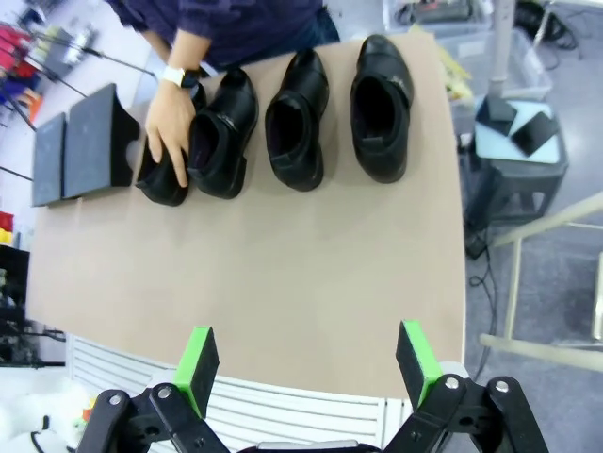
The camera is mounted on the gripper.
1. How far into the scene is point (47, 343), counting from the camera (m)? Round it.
2.21
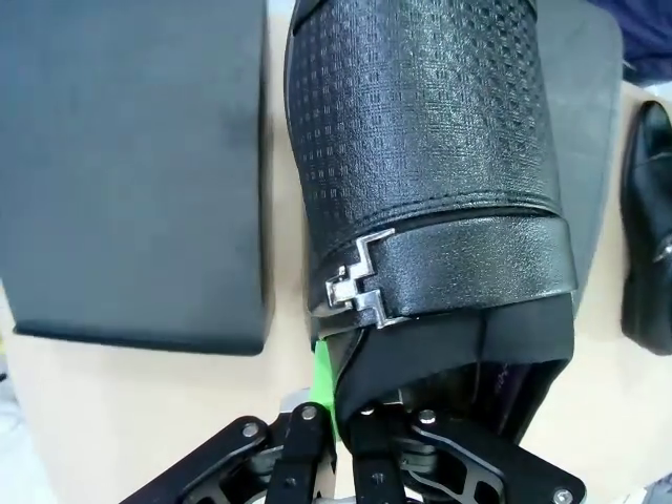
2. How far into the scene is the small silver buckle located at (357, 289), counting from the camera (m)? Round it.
0.09
